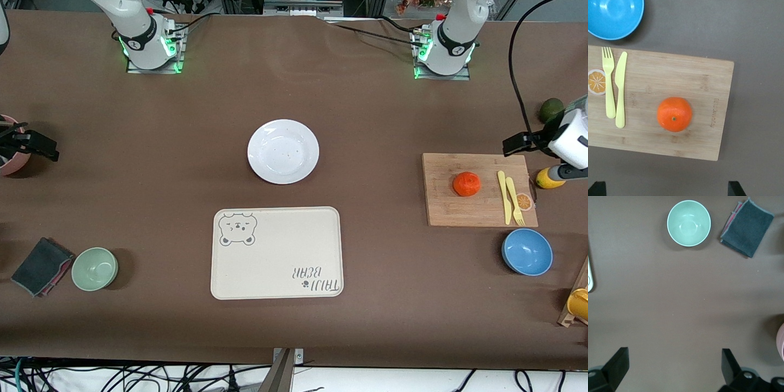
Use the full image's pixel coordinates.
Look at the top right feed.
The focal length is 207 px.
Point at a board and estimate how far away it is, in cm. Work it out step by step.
Position in the image: (706, 89)
Edges: (646, 153), (658, 53)
Size in pixels = √((658 - 646)² + (153 - 53)²) = 101 px
Physical size ≈ 23.6 cm
Distance = focal length · physical size / size in pixels = 207 · 23.6 / 101 = 48.4 cm
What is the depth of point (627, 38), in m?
0.444
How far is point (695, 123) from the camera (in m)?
0.475
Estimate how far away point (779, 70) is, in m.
0.447
